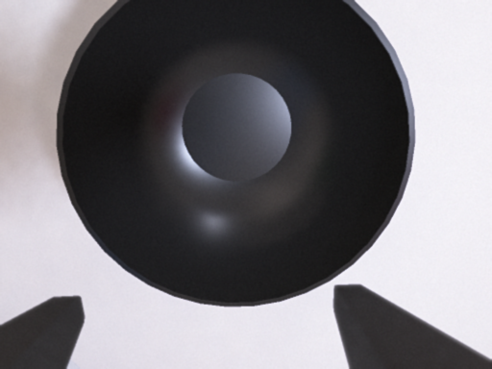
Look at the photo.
[request] how much further forward from fingertips to the bowl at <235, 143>
[reply] Roughly 16.9 cm.
[request] how much further forward from fingertips to the surface at <117, 288>
[reply] Roughly 17.2 cm.
[request] how much further forward from fingertips to the surface at <266, 245>
[reply] Roughly 14.1 cm.
